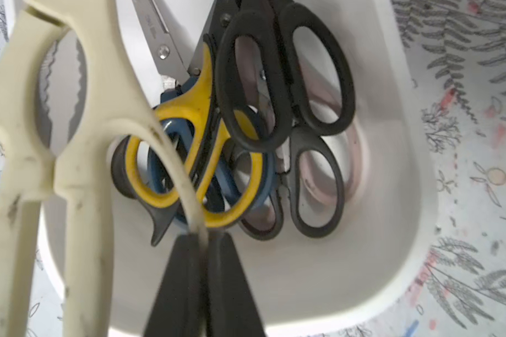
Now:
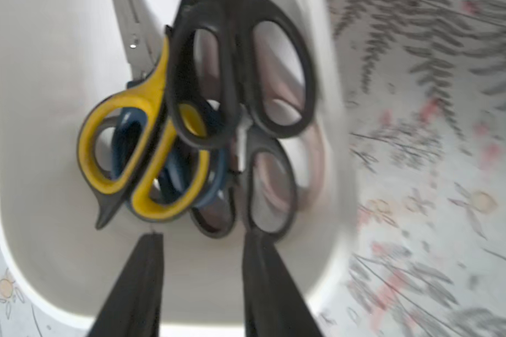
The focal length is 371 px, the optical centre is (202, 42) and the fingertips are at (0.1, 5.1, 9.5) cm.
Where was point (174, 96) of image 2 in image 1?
[227, 102]
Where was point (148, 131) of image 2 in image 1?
[199, 140]
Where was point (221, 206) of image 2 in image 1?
[266, 209]
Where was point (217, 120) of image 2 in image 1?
[262, 124]
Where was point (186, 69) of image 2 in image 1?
[231, 75]
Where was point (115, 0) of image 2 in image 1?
[139, 11]
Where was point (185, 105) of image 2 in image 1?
[236, 110]
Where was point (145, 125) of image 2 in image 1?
[193, 134]
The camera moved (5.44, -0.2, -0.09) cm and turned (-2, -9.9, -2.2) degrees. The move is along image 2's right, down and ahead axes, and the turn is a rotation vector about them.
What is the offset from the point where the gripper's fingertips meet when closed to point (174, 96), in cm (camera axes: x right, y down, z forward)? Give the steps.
In image 1: (227, 102)
Lens distortion: small
Corrected for the turn = (227, 102) rotated by (2, 9.9, 2.2) degrees = (290, 92)
Parallax in x = 290 − 174 = 116 px
Pixels from centre = 290 − 202 = 88 px
Depth = (focal length × move right − pixels from centre × move ahead) / parallax = (371 × 5.44 − 88 × (-0.09)) / 116 = (2018.24 − (-7.92)) / 116 = 2026.16 / 116 = 17.5 cm
Right of the camera = (x − centre x) × depth / focal length = (174 − 202) × 17.5 / 371 = -1.3 cm
Down from the camera = (y − centre y) × depth / focal length = (96 − 42) × 17.5 / 371 = 2.5 cm
From the fingertips = (right, down, depth) − fingertips = (-1.3, 2.5, 17.5) − (0.1, 5.1, 9.5) = (-1.4, -2.6, 8.0) cm
Would the fingertips close on that exact spot? no
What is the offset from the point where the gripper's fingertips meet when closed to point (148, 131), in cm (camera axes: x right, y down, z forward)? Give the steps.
In image 1: (199, 140)
Lens distortion: small
Corrected for the turn = (199, 140) rotated by (2, 9.9, 2.2) degrees = (260, 128)
Parallax in x = 260 − 148 = 112 px
Pixels from centre = 260 − 202 = 58 px
Depth = (focal length × move right − pixels from centre × move ahead) / parallax = (371 × 5.44 − 58 × (-0.09)) / 112 = (2018.24 − (-5.22)) / 112 = 2023.46 / 112 = 18.1 cm
Right of the camera ≈ -2.6 cm
Down from the camera ≈ 4.1 cm
From the fingertips = (right, down, depth) − fingertips = (-2.6, 4.1, 18.1) − (0.1, 5.1, 9.5) = (-2.7, -1.0, 8.6) cm
Would the fingertips close on that exact spot? no
